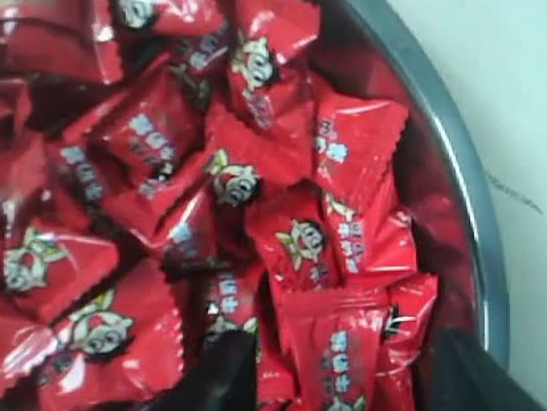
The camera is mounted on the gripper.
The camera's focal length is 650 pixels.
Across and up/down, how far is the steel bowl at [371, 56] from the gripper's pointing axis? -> right by 0.6 centimeters, up by 5.0 centimeters
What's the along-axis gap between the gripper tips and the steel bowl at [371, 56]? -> 5.3 centimeters
